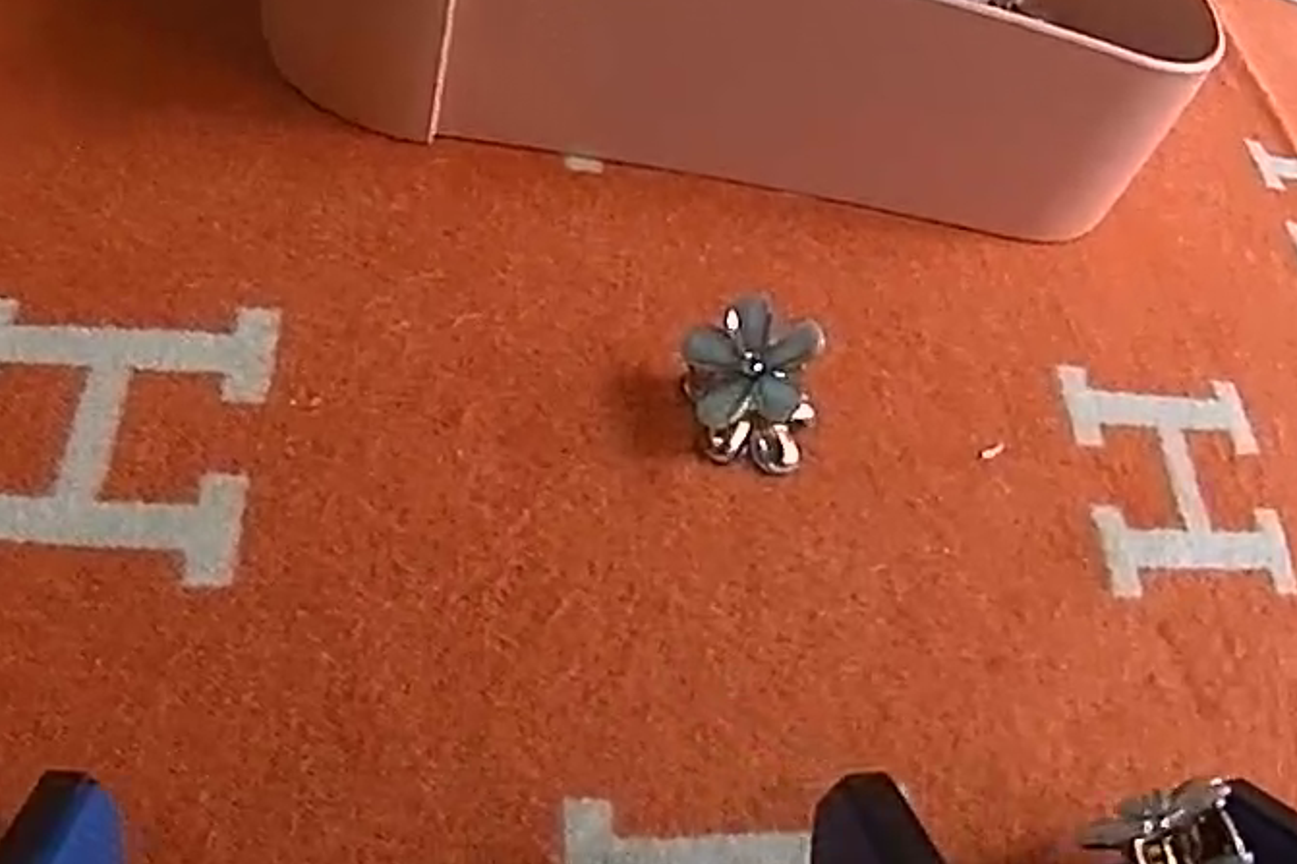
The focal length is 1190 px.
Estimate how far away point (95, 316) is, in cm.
16.6
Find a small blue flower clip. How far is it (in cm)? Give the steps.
Pixel: (749, 387)
Opposite edges: (738, 462), (759, 297)
Size in pixels = √((759 − 738)² + (462 − 297)²) = 166 px
Real size ≈ 2.4 cm
Depth = focal length × real size / size in pixels = 1190 × 2.4 / 166 = 17.2 cm
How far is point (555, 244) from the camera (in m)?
0.19
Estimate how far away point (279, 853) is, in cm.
13.0
